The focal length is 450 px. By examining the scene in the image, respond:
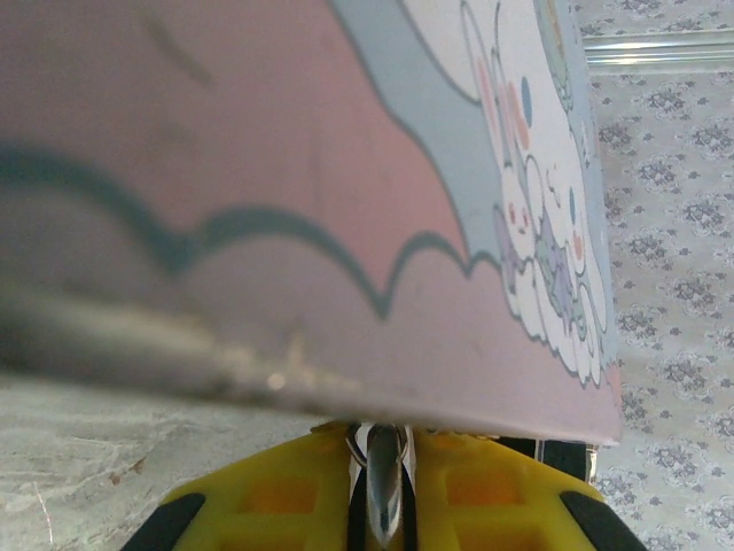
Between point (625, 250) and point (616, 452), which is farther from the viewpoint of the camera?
point (625, 250)

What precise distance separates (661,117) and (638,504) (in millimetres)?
564

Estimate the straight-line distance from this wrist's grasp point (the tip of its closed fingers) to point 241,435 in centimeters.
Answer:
10.6

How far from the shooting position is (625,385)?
634mm

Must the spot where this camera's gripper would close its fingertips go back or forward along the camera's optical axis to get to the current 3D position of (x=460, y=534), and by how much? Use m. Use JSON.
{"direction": "back", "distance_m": 0.035}

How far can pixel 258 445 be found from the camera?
19.2 centimetres

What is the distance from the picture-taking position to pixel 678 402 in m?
0.609

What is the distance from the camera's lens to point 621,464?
24.34 inches

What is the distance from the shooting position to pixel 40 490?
0.354ft

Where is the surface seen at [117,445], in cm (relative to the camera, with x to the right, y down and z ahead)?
(-7.2, 4.8, 12.6)

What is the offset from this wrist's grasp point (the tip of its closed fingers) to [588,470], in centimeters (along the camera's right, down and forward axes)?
(9.0, 4.7, 9.5)

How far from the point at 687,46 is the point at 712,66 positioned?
0.047 meters

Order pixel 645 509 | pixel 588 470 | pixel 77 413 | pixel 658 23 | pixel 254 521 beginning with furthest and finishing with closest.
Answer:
1. pixel 658 23
2. pixel 645 509
3. pixel 588 470
4. pixel 77 413
5. pixel 254 521

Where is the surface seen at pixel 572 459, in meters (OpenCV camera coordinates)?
(0.083, 0.076, 0.185)

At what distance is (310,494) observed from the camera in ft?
0.226

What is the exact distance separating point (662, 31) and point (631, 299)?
0.403m

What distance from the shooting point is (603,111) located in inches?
28.08

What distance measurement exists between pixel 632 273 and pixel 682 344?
117 millimetres

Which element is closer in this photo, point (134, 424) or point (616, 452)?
point (134, 424)

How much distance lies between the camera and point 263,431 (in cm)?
19.4

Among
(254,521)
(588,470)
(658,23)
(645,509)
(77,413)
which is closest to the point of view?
(254,521)

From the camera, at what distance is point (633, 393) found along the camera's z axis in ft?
2.064

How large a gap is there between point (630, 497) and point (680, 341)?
0.225 metres

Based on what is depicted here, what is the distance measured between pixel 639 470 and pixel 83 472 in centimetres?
69.5

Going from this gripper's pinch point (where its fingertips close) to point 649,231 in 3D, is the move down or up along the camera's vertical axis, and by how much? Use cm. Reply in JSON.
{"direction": "up", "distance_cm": 10.1}

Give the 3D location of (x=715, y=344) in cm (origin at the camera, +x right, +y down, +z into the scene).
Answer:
(46.7, 9.4, 60.7)
